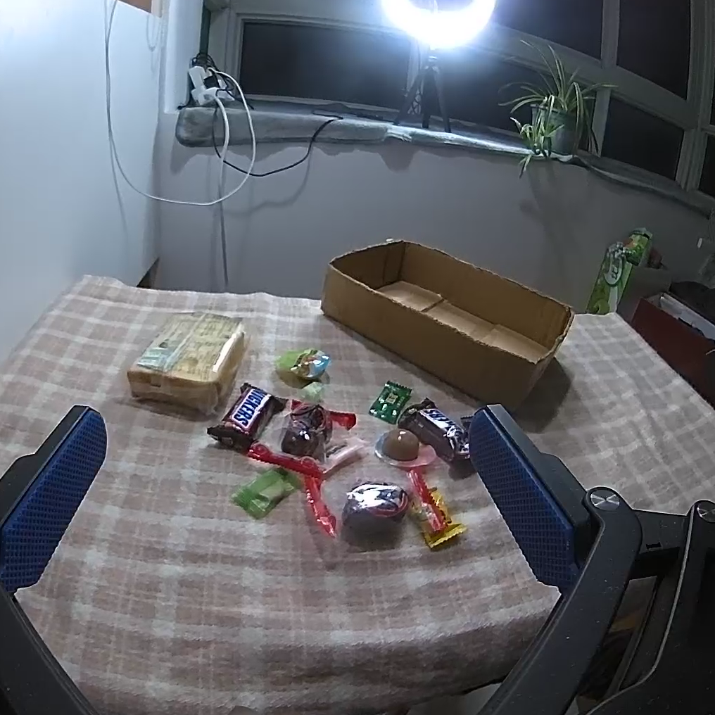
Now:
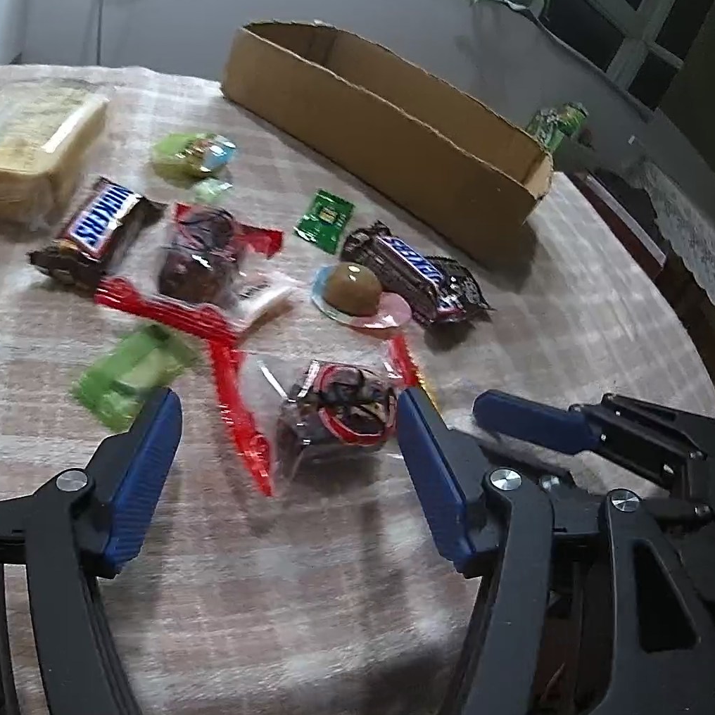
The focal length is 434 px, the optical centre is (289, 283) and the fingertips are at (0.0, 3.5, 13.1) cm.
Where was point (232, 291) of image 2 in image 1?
[323, 450]
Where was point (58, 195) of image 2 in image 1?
[220, 394]
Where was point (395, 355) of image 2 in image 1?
[414, 479]
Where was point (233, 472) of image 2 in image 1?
[318, 539]
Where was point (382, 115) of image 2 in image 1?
[425, 324]
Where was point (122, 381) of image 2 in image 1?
[261, 494]
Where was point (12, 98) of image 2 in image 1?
[182, 328]
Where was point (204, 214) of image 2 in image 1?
[306, 408]
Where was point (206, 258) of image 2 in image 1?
[307, 433]
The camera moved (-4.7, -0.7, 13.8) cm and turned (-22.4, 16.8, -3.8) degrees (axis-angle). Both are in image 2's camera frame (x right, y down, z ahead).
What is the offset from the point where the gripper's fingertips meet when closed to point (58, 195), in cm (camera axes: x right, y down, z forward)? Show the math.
Same point in image 1: (220, 394)
Lens distortion: too large to triangulate
Depth ≈ 17.9 cm
Right of the camera ≈ -10.8 cm
Down from the camera ≈ -4.1 cm
Offset = (right, down, depth) − fingertips = (-10.8, -4.1, 17.9) − (0.0, 3.5, 13.1) = (-10.8, -7.6, 4.8) cm
If I closed now, would that point be between the fingertips? no
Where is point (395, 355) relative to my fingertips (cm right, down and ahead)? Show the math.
Same point in image 1: (414, 479)
Lens distortion: too large to triangulate
Depth ≈ 16.4 cm
Right of the camera ≈ 4.2 cm
Down from the camera ≈ 2.8 cm
Offset = (right, down, depth) − fingertips = (4.2, 2.8, 16.4) − (0.0, 3.5, 13.1) = (4.2, -0.7, 3.3) cm
If I closed now, would that point be between the fingertips? no
